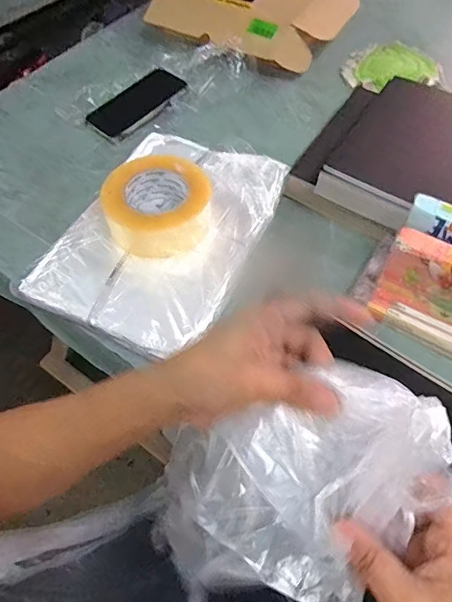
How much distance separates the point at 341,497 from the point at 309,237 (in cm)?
40.0

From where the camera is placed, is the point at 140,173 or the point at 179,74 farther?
the point at 179,74

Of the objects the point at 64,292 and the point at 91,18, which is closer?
the point at 64,292

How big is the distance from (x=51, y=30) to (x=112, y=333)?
1.400m

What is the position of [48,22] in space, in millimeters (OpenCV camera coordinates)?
(-565, -888, 1464)

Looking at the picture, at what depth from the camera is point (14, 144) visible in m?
0.749

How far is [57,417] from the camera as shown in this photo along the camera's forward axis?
0.323 m

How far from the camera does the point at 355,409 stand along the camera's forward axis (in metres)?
0.263

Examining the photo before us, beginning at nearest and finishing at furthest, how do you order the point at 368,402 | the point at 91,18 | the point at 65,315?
the point at 368,402
the point at 65,315
the point at 91,18

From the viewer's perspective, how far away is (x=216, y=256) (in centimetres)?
55.6

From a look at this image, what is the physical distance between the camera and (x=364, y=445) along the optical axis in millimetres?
260

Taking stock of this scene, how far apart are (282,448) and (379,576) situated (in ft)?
0.272

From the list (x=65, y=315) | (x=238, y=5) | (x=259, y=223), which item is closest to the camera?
(x=65, y=315)

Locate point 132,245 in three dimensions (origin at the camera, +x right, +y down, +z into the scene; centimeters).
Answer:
(-11.6, -6.9, 57.3)

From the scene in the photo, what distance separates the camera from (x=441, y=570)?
0.803 ft

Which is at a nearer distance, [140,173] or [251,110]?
[140,173]

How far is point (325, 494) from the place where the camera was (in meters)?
0.275

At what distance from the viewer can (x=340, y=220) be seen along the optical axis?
25.23 inches

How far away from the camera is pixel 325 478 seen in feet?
0.906

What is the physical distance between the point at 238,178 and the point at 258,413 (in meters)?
0.422

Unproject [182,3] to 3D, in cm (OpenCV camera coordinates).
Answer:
(-8.3, -56.6, 87.4)

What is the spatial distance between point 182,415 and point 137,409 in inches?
1.14

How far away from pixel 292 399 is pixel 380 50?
0.811 meters
